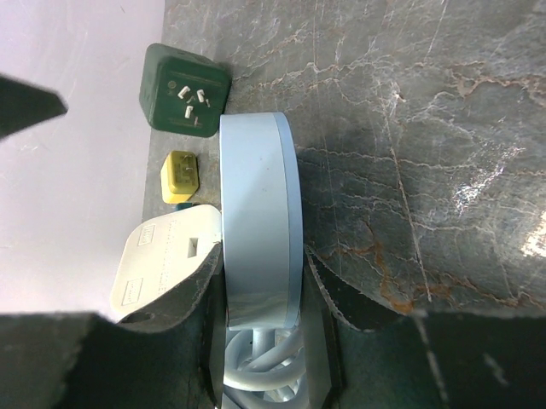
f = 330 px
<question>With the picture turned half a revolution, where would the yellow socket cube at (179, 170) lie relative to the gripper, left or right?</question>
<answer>Right</answer>
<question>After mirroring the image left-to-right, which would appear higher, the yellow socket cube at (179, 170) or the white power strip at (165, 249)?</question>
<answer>The yellow socket cube</answer>
